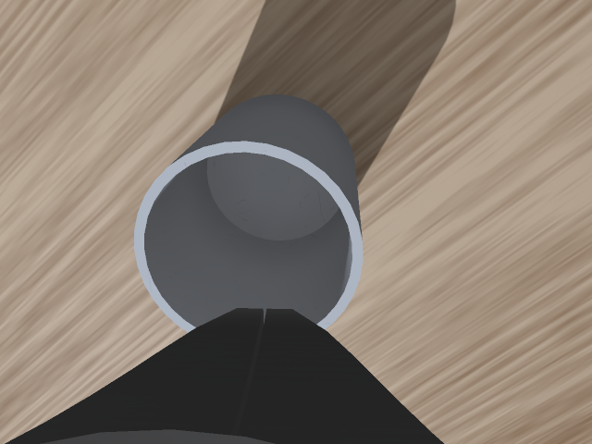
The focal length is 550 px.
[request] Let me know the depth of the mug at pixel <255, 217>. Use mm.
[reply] 239
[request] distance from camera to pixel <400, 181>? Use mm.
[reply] 233
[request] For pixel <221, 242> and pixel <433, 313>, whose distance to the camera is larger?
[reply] pixel <433, 313>
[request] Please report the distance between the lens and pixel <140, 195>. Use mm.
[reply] 244
